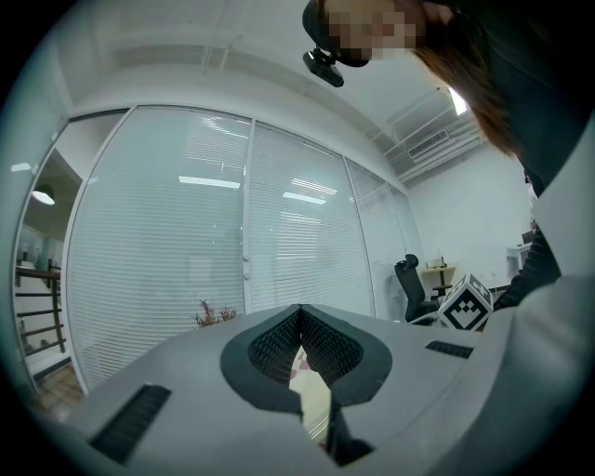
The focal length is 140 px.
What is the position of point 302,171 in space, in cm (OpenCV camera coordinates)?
(2.6, -55.0, 109.7)

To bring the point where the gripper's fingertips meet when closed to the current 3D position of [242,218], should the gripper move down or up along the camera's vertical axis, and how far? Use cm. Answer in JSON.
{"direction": "up", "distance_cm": 16.0}

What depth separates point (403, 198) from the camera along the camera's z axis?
2434 mm

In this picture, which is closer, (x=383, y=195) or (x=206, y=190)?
(x=206, y=190)

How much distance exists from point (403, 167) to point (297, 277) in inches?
144.21

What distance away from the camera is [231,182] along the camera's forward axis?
77.1 centimetres

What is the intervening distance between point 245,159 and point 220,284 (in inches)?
31.71

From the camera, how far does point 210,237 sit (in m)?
0.644

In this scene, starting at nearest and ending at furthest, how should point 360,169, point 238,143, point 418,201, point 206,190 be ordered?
point 206,190 → point 238,143 → point 360,169 → point 418,201

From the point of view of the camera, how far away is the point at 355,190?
1.446 m

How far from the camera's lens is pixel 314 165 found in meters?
1.205

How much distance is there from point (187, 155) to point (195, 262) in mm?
654

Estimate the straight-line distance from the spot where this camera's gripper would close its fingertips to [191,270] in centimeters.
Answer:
69.4

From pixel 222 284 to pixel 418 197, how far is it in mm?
3802

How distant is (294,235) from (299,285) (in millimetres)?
317

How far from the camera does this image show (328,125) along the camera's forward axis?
166.1 cm

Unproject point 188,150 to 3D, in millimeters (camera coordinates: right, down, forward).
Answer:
(-697, -551, 656)

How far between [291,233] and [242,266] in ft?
1.187

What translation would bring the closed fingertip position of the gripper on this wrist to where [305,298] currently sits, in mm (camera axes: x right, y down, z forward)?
(29, 324, 712)

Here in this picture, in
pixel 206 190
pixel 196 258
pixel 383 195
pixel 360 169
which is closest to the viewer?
pixel 196 258

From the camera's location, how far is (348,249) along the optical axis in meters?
1.127

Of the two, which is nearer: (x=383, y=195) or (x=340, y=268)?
(x=340, y=268)

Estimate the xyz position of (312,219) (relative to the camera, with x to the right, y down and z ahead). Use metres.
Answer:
(0.097, -0.131, 1.012)

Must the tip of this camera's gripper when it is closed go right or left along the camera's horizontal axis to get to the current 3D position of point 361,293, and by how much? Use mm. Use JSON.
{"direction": "right", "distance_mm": 512}

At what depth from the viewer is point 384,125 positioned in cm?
205.2

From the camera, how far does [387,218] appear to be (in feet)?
5.561

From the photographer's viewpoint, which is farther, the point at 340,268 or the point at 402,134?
the point at 402,134
